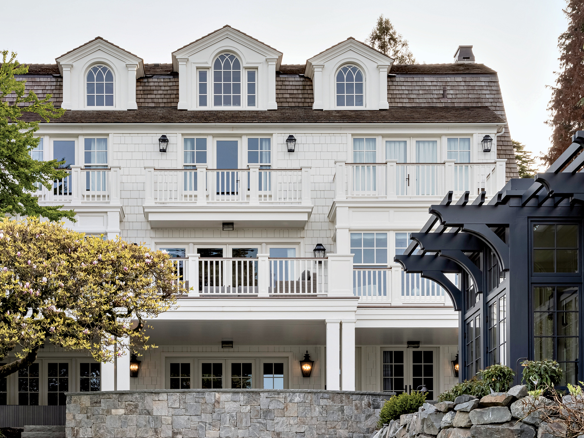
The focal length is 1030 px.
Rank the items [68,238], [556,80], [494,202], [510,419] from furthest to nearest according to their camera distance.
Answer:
[556,80] > [68,238] > [494,202] > [510,419]

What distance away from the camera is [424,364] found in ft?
75.4

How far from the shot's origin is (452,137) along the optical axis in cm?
2339

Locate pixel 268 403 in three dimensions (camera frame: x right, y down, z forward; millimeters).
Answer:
(-381, 2977, 16517)

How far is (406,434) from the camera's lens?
12.4m

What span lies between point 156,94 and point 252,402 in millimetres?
10125

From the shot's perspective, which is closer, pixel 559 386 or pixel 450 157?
pixel 559 386

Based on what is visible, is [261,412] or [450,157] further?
[450,157]

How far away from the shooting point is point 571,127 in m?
29.1

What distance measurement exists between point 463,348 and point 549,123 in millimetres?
16502

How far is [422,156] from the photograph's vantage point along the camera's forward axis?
2347cm

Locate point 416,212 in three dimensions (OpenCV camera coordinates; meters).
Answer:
(2.66, -0.13, 21.83)

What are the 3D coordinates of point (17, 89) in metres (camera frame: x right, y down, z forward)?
(-4.67, -2.21, 17.52)

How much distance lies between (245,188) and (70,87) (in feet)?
17.0

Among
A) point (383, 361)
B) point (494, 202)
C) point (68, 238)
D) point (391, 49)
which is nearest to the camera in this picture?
point (494, 202)

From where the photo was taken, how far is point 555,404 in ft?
30.8

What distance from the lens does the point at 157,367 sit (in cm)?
2309

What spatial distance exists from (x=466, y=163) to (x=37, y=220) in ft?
31.3

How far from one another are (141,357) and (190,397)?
6.58 metres

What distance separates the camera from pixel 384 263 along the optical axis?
21.8m

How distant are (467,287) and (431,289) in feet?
10.4

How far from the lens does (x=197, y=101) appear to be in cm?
2402

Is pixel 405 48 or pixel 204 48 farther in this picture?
pixel 405 48
